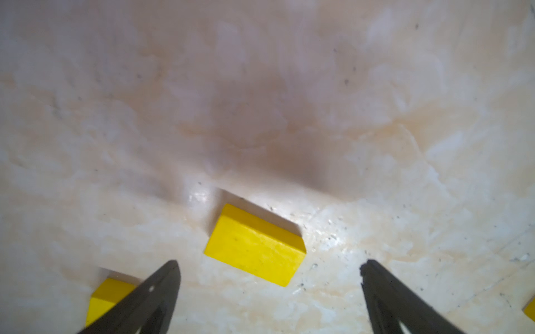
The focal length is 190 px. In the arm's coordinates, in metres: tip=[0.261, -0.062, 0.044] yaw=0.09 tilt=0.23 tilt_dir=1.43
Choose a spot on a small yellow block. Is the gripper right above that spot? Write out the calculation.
Small yellow block: pixel (249, 244)
Going straight down, the gripper lands at: (268, 242)
Gap right in the image ≈ -0.011 m
Gap up in the image ≈ -0.002 m
Image right, in the arm's axes = (cos(yaw), sin(yaw)) = (cos(0.09), sin(0.09)) = (0.996, 0.090)
Image up, in the arm's axes = (-sin(yaw), cos(yaw)) = (-0.090, 0.996)
Move = gap right × image right + gap up × image up = -0.011 × (0.996, 0.090) + (-0.002) × (-0.090, 0.996) = (-0.011, -0.003) m
Goal = tip + move = (0.261, -0.062) + (-0.011, -0.003) = (0.250, -0.065) m
Length of the move = √((-0.011)² + (-0.003)²) = 0.011 m
Lined up (within 0.02 m)? 0.011 < 0.02, so yes
